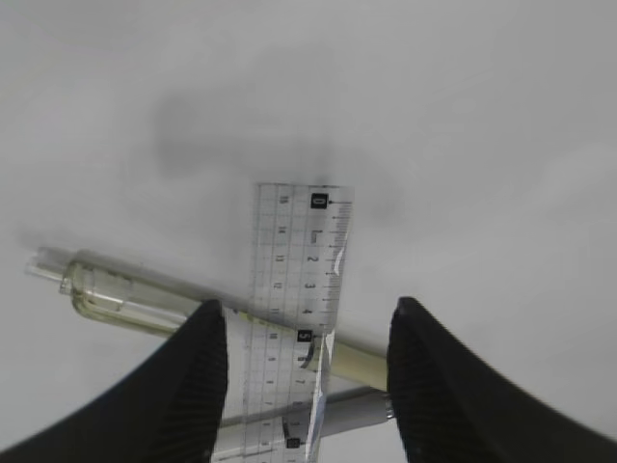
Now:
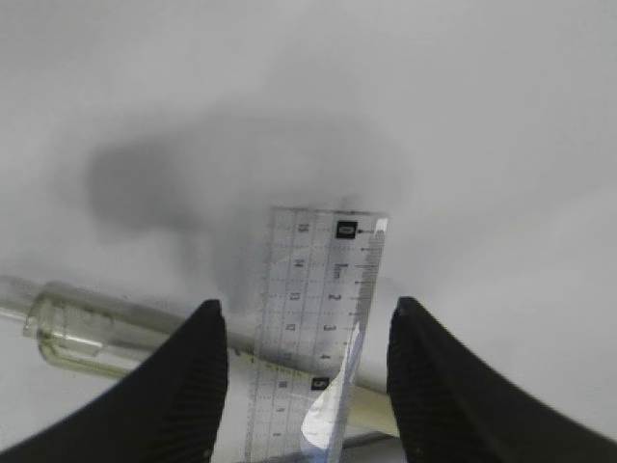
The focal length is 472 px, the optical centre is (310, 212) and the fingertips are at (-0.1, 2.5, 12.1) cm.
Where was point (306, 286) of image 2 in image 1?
[289, 250]
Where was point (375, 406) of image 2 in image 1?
[355, 360]
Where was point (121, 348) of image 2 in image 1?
[140, 305]
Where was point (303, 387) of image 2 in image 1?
[290, 339]
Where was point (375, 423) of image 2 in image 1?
[354, 374]
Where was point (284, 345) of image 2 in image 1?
[273, 301]
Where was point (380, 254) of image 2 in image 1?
[348, 221]
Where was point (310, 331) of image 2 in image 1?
[294, 288]
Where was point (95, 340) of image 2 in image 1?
[118, 298]
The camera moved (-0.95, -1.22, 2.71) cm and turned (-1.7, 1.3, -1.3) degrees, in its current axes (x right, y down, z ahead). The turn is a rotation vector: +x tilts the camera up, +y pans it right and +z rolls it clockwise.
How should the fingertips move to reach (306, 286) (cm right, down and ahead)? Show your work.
Same point in image 1: (289, 250)
Lens distortion: small
With the camera's turn undone = (289, 250) rotated by (1.7, -1.3, 1.3) degrees = (278, 235)
Parallax in y = 235 - 286 = -51 px
Pixels from centre = 235 - 212 = 23 px
Depth = (focal length * move down - pixels from centre * move ahead) / parallax = (472 * (-1.22) - 23 * 2.71) / (-51) = (-575.84 - 62.33) / (-51) = -638.17 / (-51) = 12.5 cm
Right of the camera = (x - centre x) * depth / focal length = (306 - 310) * 12.5 / 472 = -0.1 cm
Down from the camera = (y - centre y) * depth / focal length = (286 - 212) * 12.5 / 472 = 2.0 cm
From the fingertips = (right, down, depth) - fingertips = (-0.1, 2.0, 12.5) - (-0.1, 2.5, 12.1) = (0.0, -0.5, 0.4) cm
Between the fingers? maybe
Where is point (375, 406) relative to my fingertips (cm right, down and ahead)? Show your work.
Same point in image 1: (355, 360)
Lens distortion: small
With the camera's turn undone = (355, 360) rotated by (1.7, -1.3, 1.3) degrees = (341, 345)
Parallax in y = 345 - 406 = -61 px
Pixels from centre = 345 - 212 = 133 px
Depth = (focal length * move down - pixels from centre * move ahead) / parallax = (472 * (-1.22) - 133 * 2.71) / (-61) = (-575.84 - 360.43) / (-61) = -936.27 / (-61) = 15.3 cm
Right of the camera = (x - centre x) * depth / focal length = (375 - 310) * 15.3 / 472 = 2.1 cm
Down from the camera = (y - centre y) * depth / focal length = (406 - 212) * 15.3 / 472 = 6.3 cm
From the fingertips = (right, down, depth) - fingertips = (2.1, 6.3, 15.3) - (-0.1, 2.5, 12.1) = (2.2, 3.8, 3.2) cm
Between the fingers? no
